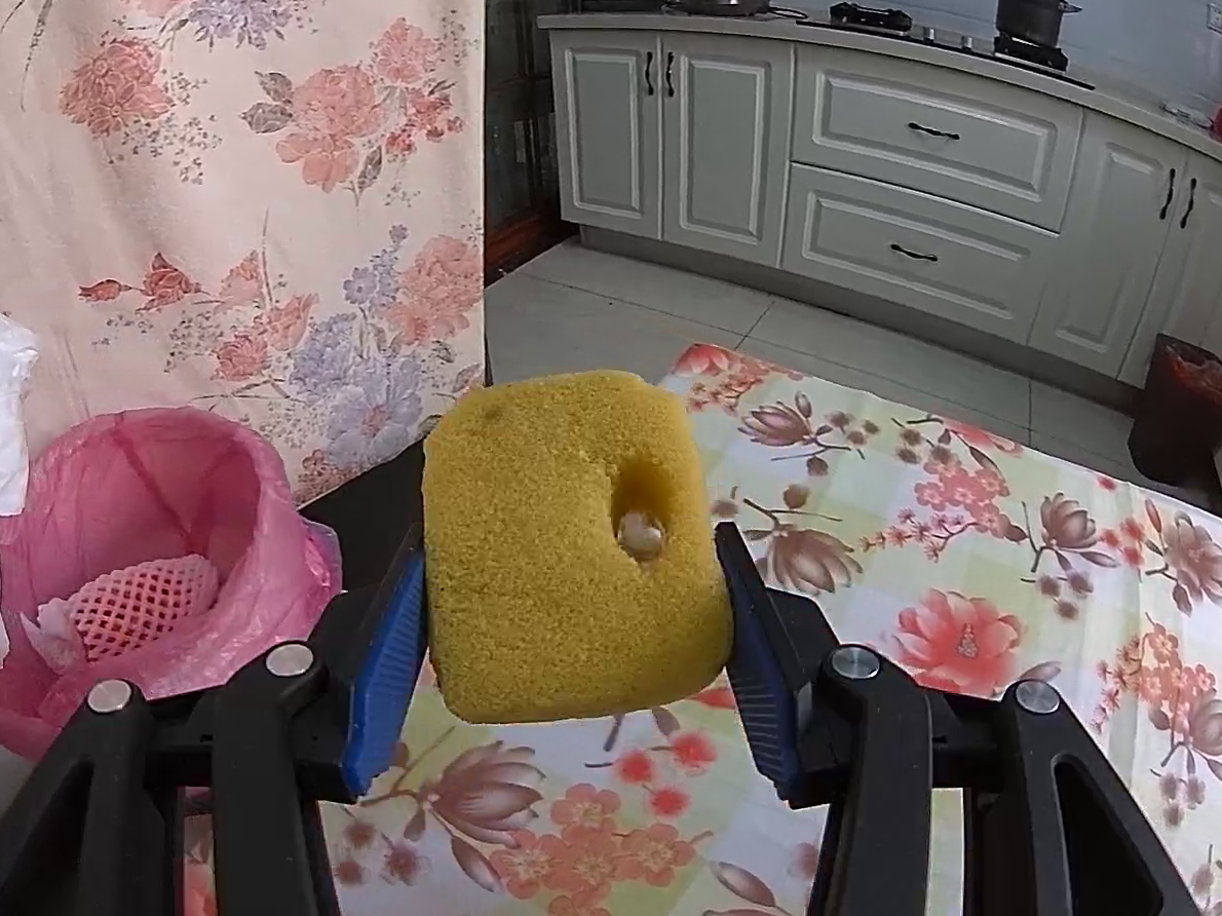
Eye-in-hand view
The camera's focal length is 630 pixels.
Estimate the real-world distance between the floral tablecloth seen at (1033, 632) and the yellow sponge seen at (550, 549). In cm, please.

32.1 centimeters

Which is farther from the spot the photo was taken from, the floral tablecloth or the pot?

The pot

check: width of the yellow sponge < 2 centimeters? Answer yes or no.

No

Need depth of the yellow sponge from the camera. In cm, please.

10.5 centimeters

